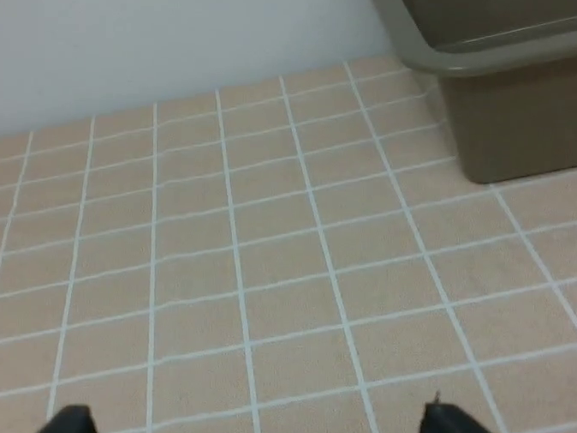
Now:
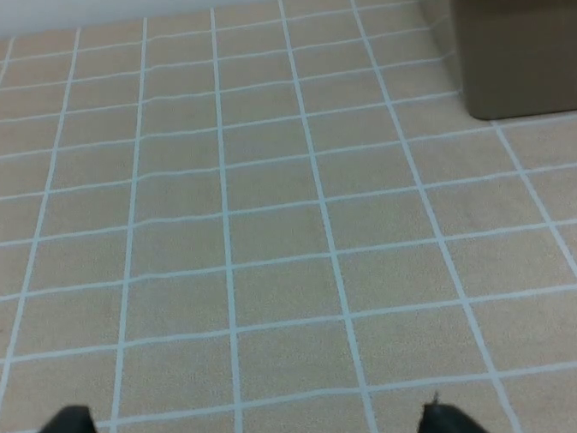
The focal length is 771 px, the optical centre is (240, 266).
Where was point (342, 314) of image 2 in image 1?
[358, 384]
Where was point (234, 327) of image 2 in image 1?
[256, 404]
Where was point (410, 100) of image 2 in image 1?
[410, 168]
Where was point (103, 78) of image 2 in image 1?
[118, 165]
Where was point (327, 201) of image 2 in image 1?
[337, 272]
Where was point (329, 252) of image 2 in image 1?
[341, 323]
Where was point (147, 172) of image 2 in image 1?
[165, 255]
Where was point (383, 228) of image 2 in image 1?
[392, 297]
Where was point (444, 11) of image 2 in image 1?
[434, 87]
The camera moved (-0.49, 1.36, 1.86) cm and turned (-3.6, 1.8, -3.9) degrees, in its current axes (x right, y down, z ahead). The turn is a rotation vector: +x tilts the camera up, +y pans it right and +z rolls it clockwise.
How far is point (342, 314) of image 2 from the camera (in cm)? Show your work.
Same point in image 1: (358, 384)
Lens distortion: small
With the camera's turn undone = (358, 384) rotated by (3.6, -1.8, 3.9) degrees = (326, 341)
Disparity in y = 341 - 314 = 27 px
Pixels from centre = 341 - 266 = 75 px
Depth = (focal length × move down - pixels from centre × move ahead) / disparity = (771 × 1.36 - 75 × 1.86) / 27 = (1048.56 - 139.5) / 27 = 909.06 / 27 = 33.7 cm
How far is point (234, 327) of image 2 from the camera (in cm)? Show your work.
Same point in image 1: (256, 404)
Lens distortion: small
With the camera's turn undone = (256, 404) rotated by (3.6, -1.8, 3.9) degrees = (224, 354)
Disparity in y = 354 - 327 = 27 px
Pixels from centre = 354 - 266 = 88 px
Depth = (focal length × move down - pixels from centre × move ahead) / disparity = (771 × 1.36 - 88 × 1.86) / 27 = (1048.56 - 163.68) / 27 = 884.88 / 27 = 32.8 cm
